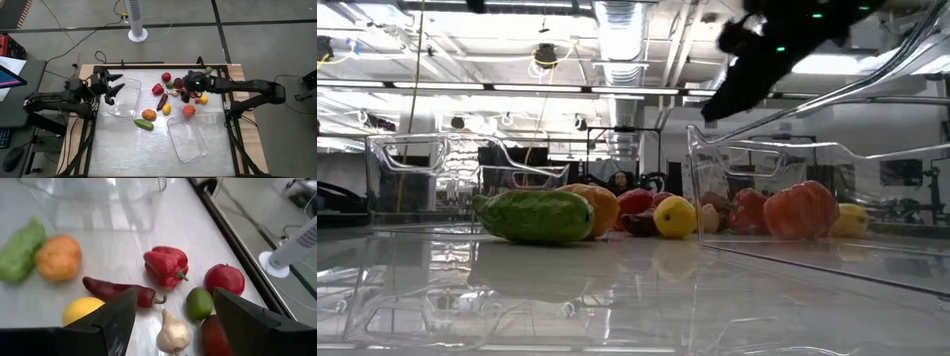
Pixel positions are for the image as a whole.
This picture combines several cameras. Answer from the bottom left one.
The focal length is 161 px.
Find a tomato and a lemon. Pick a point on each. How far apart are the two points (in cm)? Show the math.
Tomato: pixel (225, 279), depth ≈ 28.3 cm
Lemon: pixel (81, 309), depth ≈ 23.4 cm
Difference across the image ≈ 23.4 cm
Depth difference = 28.3 − 23.4 = 4.9 cm
Total distance = √(difference across the image² + depth difference²) = √(23.4² + 4.9²) = 23.9 cm
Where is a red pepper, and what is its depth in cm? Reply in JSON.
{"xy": [166, 266], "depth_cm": 28.5}
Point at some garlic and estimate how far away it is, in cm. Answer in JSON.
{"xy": [173, 334], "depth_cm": 25.0}
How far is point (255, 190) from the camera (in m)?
2.32
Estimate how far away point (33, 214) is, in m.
0.40
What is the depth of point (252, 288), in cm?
34.9
